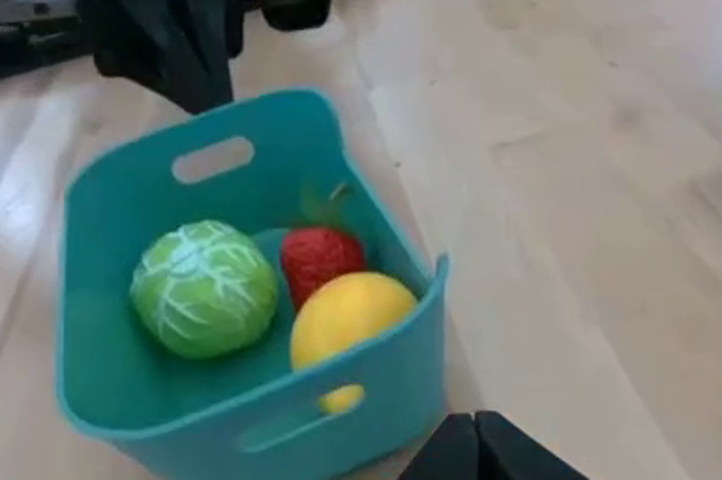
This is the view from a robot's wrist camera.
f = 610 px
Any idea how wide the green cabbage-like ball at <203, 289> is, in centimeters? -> 4.6 centimeters wide.
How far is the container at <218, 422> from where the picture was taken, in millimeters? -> The camera is 140 millimeters from the container at <218, 422>.
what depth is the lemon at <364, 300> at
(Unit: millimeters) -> Roughly 178 millimeters.
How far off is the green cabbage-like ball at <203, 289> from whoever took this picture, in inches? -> 7.9 inches from the camera.
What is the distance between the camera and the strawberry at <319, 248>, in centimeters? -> About 22.0 centimeters from the camera.
